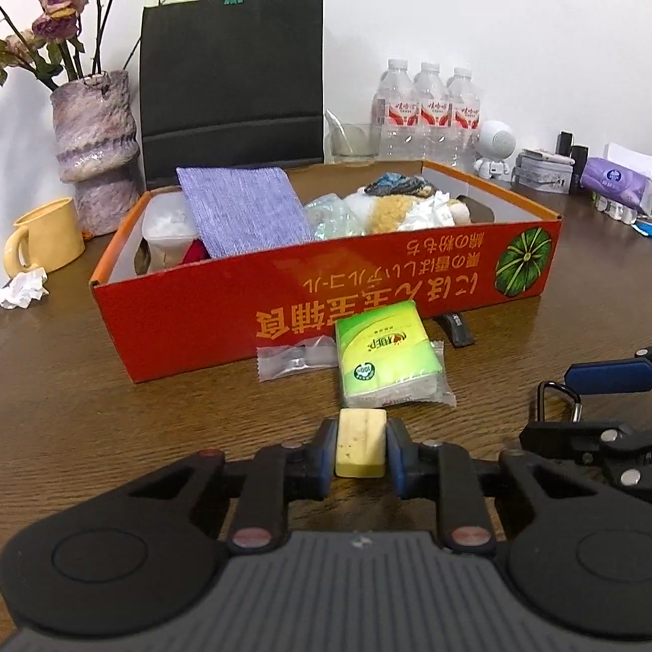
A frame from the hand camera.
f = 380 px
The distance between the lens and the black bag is 15.6 in.
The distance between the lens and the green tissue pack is 7.6 in.
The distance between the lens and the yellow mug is 13.0 in.
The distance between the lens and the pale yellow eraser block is 5.9 in.
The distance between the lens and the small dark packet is 9.8 in.
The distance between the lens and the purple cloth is 10.1 in.
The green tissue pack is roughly 2.1 in across.
